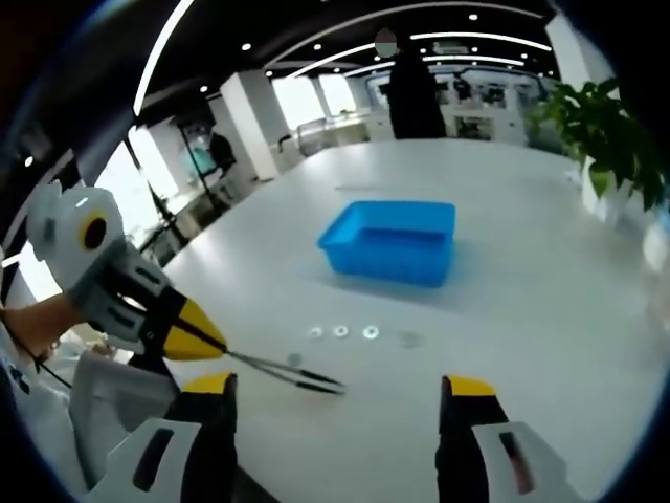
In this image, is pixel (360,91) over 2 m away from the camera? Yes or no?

yes

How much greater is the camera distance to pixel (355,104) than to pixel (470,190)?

around 4.114 m

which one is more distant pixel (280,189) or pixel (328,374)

pixel (280,189)

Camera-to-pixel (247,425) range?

around 0.175 m

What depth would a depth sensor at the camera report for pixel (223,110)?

around 2.950 m

